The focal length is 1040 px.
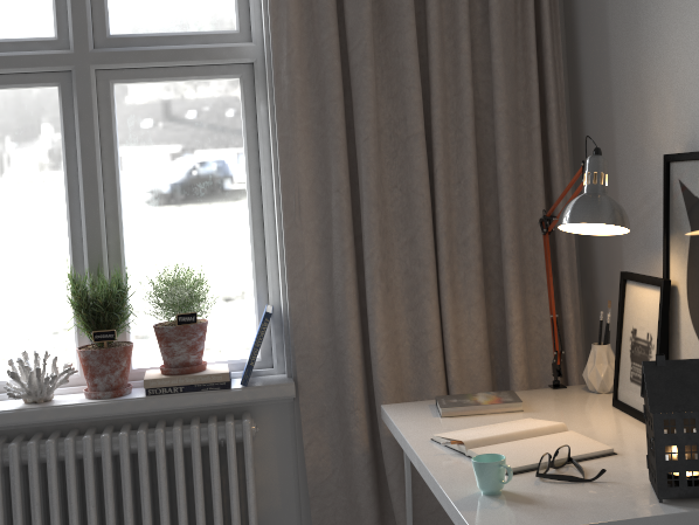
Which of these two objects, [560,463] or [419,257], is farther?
[419,257]

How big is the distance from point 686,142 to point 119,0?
1.69m

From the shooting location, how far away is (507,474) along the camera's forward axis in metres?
2.06

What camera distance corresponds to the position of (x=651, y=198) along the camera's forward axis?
255cm

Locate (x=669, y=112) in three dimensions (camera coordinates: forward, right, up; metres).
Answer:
(2.40, 0.76, 0.35)

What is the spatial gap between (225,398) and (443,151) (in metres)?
0.92

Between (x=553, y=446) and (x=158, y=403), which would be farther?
(x=158, y=403)

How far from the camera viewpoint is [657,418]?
180 centimetres

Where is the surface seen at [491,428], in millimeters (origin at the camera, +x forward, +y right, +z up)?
(2369, 323, -376)

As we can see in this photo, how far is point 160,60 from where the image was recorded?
119 inches

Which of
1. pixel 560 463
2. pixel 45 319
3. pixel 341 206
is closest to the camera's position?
pixel 560 463

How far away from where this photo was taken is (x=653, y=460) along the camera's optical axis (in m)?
1.83

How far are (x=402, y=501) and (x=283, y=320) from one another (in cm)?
61

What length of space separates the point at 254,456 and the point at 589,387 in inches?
38.9

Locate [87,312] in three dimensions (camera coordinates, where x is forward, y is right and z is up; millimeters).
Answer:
(2923, -722, -136)

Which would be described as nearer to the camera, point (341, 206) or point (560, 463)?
point (560, 463)

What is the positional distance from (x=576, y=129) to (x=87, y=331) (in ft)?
5.02

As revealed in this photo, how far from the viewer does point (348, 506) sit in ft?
9.84

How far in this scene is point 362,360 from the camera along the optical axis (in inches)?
116

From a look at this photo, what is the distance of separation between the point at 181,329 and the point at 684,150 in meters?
1.44

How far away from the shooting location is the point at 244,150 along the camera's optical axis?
10.2 feet

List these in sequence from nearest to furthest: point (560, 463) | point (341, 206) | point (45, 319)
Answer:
point (560, 463)
point (341, 206)
point (45, 319)

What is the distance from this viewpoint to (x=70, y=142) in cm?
304
